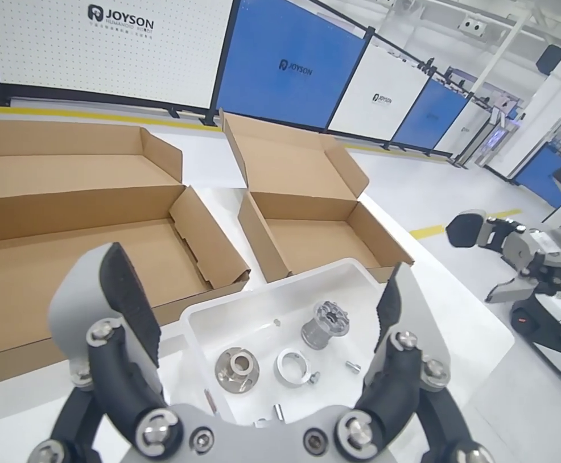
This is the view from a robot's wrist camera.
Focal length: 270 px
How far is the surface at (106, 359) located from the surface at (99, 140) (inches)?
23.4 inches.

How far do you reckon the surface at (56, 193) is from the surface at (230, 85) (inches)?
67.2 inches.

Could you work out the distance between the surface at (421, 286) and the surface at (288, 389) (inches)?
17.4 inches.

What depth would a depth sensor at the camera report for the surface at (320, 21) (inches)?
71.1 inches.

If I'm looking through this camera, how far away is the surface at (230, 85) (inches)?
70.9 inches.

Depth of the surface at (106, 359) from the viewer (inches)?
2.7 inches.

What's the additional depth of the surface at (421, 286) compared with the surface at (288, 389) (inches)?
11.9 inches.

